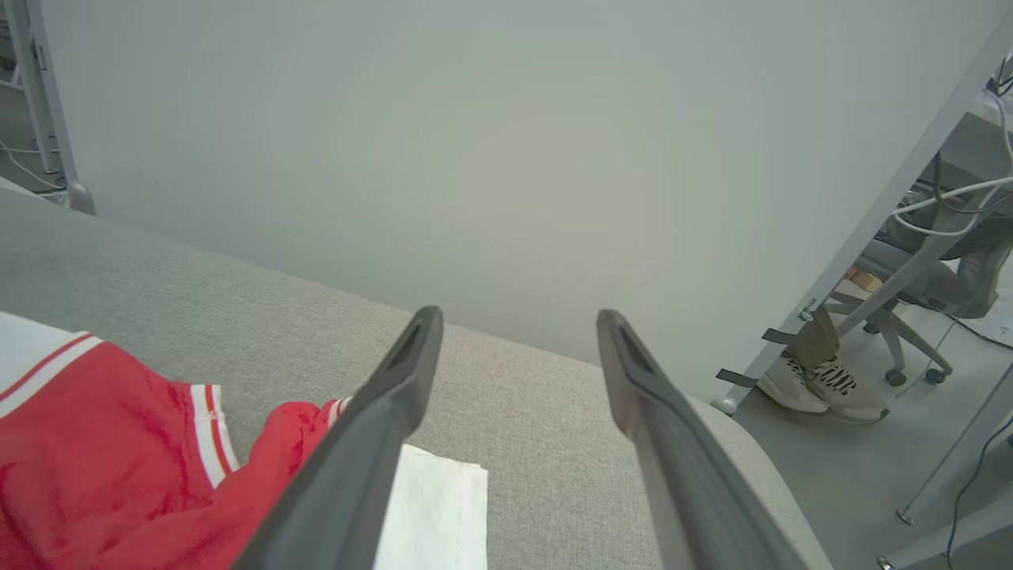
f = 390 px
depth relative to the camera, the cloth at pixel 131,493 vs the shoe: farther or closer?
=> closer
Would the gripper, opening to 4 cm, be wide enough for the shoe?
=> nope
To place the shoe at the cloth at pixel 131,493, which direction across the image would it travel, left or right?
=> left
